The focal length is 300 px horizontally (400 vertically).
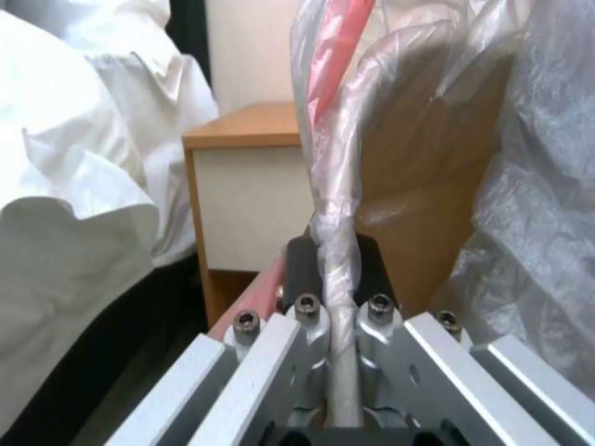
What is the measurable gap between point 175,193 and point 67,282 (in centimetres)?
24.4

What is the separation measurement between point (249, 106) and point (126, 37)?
272mm

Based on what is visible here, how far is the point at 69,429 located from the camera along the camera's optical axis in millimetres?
368

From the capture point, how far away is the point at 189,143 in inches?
16.44

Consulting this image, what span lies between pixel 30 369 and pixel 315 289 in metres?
0.306

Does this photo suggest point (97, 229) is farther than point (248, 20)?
No

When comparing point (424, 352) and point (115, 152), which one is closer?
point (424, 352)

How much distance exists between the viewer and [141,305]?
0.473 metres

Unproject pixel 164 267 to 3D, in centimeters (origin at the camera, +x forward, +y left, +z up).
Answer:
(49.4, 21.6, -5.5)

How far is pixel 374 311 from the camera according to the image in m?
0.098

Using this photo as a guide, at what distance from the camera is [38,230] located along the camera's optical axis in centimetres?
23.3

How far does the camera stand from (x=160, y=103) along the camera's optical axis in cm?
51.7

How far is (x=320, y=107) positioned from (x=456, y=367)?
87mm

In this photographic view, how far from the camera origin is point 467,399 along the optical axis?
6.6cm

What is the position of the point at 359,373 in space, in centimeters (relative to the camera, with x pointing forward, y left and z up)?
(9.8, -2.0, -3.7)

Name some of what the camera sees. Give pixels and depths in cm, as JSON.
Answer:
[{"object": "nightstand", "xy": [248, 186], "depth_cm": 43.0}]

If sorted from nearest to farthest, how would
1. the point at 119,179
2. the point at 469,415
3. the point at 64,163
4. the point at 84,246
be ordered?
the point at 469,415
the point at 64,163
the point at 119,179
the point at 84,246

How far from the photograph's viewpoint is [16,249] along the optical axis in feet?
0.738
